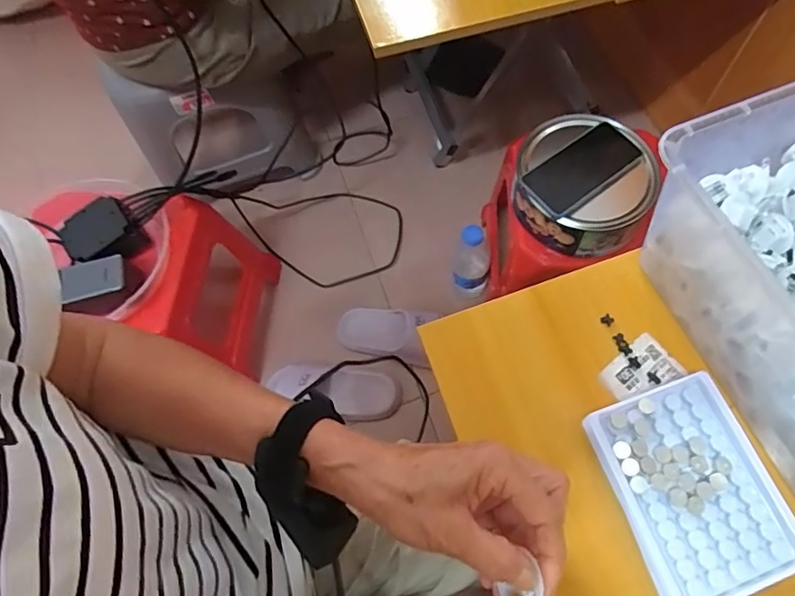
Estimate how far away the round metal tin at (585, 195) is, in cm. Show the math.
Endpoints: (511, 186), (661, 186)
Physical size ~ 20.6 cm
Apparent size = 661 - 511 = 150 px
Focal length ~ 510 px
Depth = focal length * physical size / apparent size = 510 * 20.6 / 150 = 70.0 cm
